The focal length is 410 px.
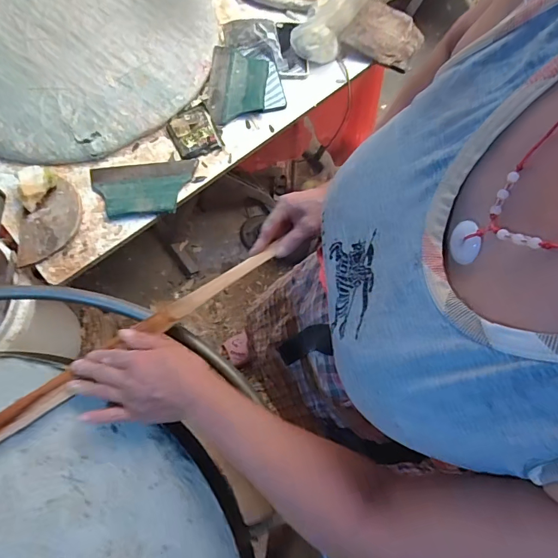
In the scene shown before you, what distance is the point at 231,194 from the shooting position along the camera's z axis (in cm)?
145.0

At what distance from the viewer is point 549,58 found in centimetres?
20.0

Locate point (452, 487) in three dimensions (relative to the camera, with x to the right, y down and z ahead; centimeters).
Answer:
(10.8, 13.0, 25.2)

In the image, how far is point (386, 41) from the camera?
93.2cm

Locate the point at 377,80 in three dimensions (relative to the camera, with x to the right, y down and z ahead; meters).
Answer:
(0.312, -0.624, 1.277)

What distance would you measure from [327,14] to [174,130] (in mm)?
402

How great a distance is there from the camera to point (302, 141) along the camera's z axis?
51.49 inches

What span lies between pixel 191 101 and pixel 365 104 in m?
0.696

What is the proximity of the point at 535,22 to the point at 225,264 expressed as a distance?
4.286 feet

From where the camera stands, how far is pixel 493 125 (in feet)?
0.715

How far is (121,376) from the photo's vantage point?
430mm

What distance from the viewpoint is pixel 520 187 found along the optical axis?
20.2 cm

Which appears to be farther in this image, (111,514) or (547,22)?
(111,514)

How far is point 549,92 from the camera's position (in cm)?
19.8

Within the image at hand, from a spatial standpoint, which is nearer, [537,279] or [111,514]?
[537,279]

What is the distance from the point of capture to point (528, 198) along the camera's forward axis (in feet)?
0.653

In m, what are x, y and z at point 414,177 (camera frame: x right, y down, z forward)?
(0.086, -0.065, 0.257)

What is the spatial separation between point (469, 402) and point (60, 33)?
1115mm

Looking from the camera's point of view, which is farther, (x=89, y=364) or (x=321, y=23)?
(x=321, y=23)

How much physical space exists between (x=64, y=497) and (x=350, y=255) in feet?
1.324

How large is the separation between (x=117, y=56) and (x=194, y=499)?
902 mm

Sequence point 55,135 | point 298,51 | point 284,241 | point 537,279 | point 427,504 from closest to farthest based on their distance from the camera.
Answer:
1. point 537,279
2. point 427,504
3. point 284,241
4. point 55,135
5. point 298,51

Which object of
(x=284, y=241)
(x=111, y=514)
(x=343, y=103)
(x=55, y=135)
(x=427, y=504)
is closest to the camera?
(x=427, y=504)
